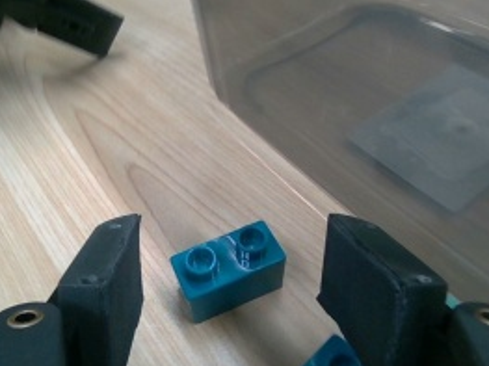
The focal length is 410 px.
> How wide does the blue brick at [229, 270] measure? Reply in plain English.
The blue brick at [229, 270]: about 31 mm.
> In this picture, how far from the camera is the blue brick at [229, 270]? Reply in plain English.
Somewhere near 116 mm.
